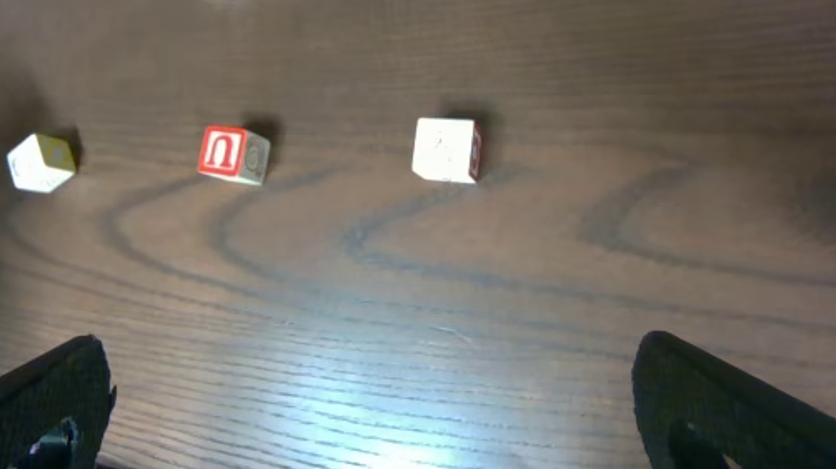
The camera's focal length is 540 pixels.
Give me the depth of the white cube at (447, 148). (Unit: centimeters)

28.1 centimeters

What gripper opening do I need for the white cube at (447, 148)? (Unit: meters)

0.034 meters

